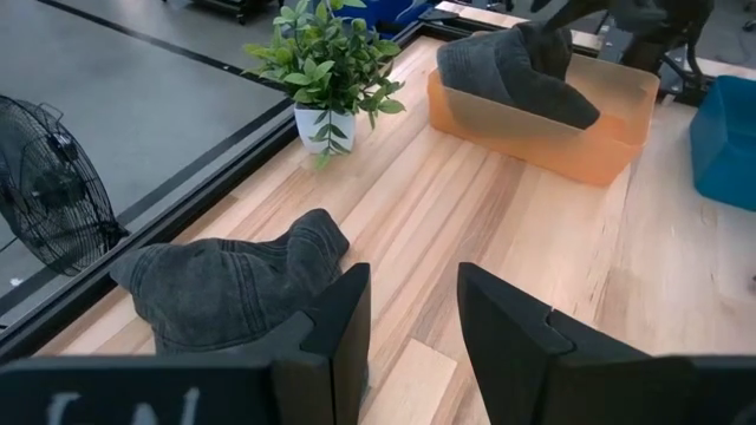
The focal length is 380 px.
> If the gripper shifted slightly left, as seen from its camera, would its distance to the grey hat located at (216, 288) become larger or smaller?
smaller
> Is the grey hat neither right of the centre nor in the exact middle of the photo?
yes
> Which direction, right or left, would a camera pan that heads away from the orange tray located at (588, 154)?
left
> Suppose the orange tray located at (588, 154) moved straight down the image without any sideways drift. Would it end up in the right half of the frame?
yes
